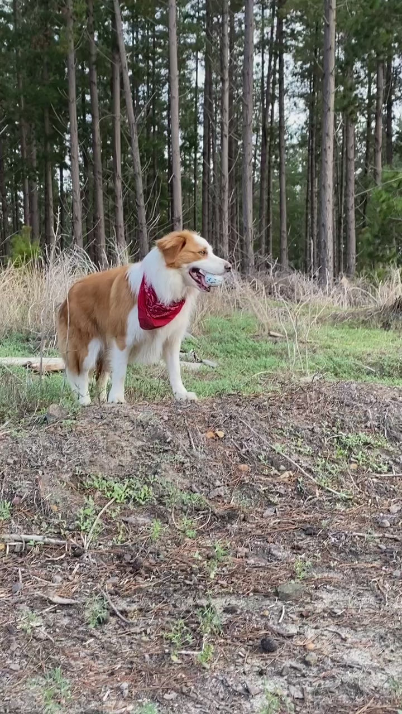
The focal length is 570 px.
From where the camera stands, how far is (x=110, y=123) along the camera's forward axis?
2122cm

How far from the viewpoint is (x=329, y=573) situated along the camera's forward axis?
2.38 metres

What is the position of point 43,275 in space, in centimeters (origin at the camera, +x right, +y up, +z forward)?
(-233, 121, 841)

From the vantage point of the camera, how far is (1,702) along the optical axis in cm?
164

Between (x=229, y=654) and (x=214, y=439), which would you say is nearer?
(x=229, y=654)

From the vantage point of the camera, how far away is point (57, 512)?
2.68 meters

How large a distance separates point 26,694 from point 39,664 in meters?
0.13

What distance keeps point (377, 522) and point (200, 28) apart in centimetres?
1784

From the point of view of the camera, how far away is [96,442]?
10.3 feet

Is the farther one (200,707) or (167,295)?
(167,295)

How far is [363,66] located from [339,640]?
52.0 feet

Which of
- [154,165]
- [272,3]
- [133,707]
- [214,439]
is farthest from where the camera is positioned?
[154,165]

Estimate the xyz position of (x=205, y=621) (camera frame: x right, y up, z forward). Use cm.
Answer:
(2, -95, 202)

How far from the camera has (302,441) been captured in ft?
11.2

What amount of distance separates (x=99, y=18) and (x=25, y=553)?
54.7 ft

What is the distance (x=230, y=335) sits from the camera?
7691 mm

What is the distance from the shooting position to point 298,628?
2.00m

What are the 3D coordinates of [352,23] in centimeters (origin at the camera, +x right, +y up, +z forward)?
(328, 726, 1229)

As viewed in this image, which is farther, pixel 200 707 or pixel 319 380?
pixel 319 380

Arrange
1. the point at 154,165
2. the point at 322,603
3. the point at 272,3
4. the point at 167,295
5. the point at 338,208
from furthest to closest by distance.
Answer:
the point at 338,208 → the point at 154,165 → the point at 272,3 → the point at 167,295 → the point at 322,603

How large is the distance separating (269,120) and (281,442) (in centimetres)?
2387

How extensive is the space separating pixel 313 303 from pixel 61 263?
13.8ft

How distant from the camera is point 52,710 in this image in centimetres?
161
